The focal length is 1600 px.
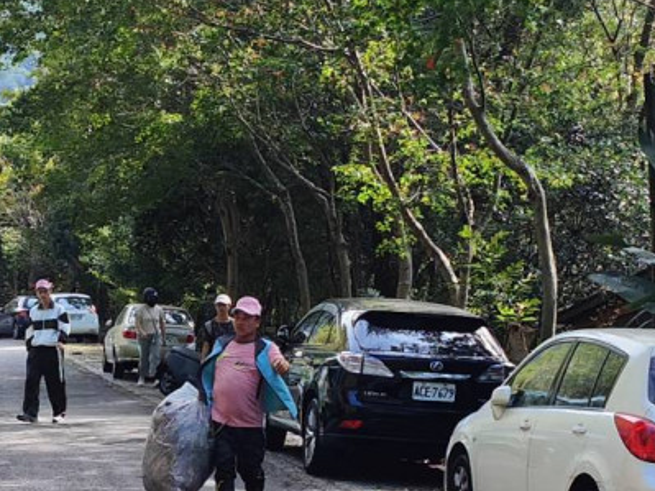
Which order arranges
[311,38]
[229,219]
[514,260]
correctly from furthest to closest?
[229,219] → [514,260] → [311,38]

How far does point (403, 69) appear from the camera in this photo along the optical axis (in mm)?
19829

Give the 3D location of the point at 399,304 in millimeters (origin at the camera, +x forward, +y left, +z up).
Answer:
(15388, -670, -564)

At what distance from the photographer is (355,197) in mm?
23832

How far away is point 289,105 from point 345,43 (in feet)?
26.7

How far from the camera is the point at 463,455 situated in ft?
37.6

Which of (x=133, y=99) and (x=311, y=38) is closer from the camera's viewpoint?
(x=311, y=38)

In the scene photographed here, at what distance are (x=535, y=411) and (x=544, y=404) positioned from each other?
0.06 metres

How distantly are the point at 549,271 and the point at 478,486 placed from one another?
24.5 feet

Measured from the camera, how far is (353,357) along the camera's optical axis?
14.6 m

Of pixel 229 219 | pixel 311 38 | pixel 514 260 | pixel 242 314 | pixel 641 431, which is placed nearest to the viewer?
pixel 641 431

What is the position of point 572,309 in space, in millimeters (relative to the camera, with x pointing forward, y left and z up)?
(21464, -3136, -850)

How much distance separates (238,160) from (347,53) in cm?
1385

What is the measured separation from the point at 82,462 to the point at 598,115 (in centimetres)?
1225

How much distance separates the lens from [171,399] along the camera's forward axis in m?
11.5

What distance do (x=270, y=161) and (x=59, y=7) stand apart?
8.71 metres

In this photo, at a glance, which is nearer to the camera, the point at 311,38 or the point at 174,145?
the point at 311,38

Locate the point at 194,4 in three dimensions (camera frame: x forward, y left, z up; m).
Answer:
(23.52, 1.94, 3.50)

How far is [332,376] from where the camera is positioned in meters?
14.8

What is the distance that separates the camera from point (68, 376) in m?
32.0

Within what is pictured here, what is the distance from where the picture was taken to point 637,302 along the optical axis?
13.3m

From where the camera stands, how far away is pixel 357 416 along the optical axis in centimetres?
1454

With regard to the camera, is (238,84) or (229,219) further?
(229,219)
